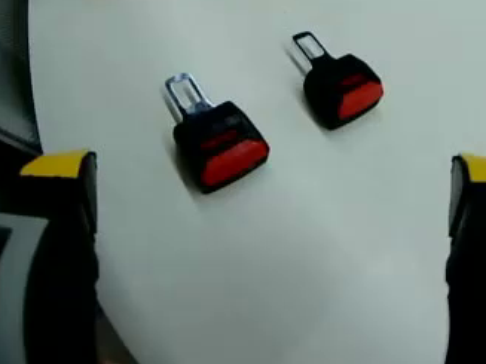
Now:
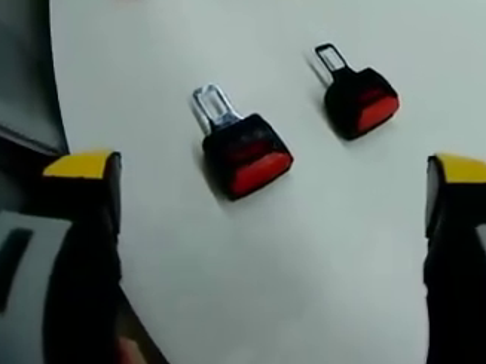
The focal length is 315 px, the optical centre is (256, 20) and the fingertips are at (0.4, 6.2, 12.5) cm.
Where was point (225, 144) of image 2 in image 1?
[197, 133]
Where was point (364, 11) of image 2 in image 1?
[345, 1]
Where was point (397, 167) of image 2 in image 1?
[383, 156]
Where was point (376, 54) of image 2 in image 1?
[360, 42]
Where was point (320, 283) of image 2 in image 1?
[302, 275]
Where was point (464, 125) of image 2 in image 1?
[453, 113]
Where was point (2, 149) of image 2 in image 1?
out of view
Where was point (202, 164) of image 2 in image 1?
[174, 154]
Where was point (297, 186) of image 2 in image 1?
[275, 176]
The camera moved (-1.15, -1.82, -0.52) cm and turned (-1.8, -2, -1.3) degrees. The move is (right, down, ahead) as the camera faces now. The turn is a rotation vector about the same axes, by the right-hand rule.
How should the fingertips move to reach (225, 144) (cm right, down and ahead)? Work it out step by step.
Same point in image 1: (197, 133)
Lens distortion: too large to triangulate
Estimated depth ≈ 19.2 cm
Right of the camera ≈ -2.0 cm
Down from the camera ≈ 8.1 cm
From the fingertips = (right, down, depth) - fingertips = (-2.0, 8.1, 19.2) - (0.4, 6.2, 12.5) = (-2.4, 1.9, 6.7) cm
Is that point where the fingertips would close? no
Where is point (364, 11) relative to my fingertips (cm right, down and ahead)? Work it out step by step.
Same point in image 1: (345, 1)
Lens distortion: small
Corrected for the turn = (345, 1) rotated by (1.8, 2, 1.3) degrees = (358, -7)
Parallax in y = -7 - 11 = -18 px
Pixels from centre = -7 - 20 = -27 px
Depth = (focal length * move down - pixels from centre * move ahead) / parallax = (315 * (-1.82) - (-27) * (-0.52)) / (-18) = (-573.3 - 14.04) / (-18) = -587.34 / (-18) = 32.6 cm
Right of the camera ≈ 11.7 cm
Down from the camera ≈ -1.0 cm
From the fingertips = (right, down, depth) - fingertips = (11.7, -1.0, 32.6) - (0.4, 6.2, 12.5) = (11.3, -7.2, 20.1) cm
Is that point where the fingertips would close? no
